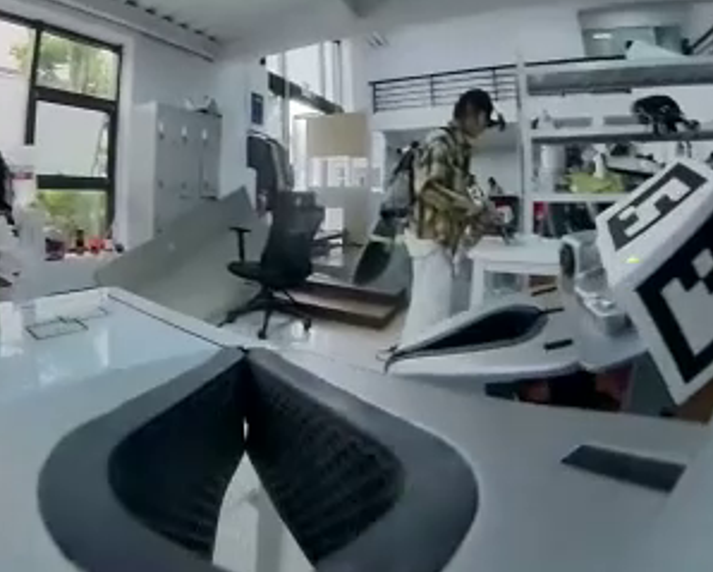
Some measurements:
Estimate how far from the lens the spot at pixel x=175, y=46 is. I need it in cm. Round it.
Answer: roughly 298 cm
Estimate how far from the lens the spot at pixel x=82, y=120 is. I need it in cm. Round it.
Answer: roughly 251 cm
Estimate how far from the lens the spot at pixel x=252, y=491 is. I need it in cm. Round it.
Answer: roughly 58 cm
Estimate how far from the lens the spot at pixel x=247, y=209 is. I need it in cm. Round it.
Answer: roughly 373 cm
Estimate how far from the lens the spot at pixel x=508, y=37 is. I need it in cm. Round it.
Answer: roughly 647 cm
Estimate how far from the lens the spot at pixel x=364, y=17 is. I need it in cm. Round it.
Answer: roughly 285 cm
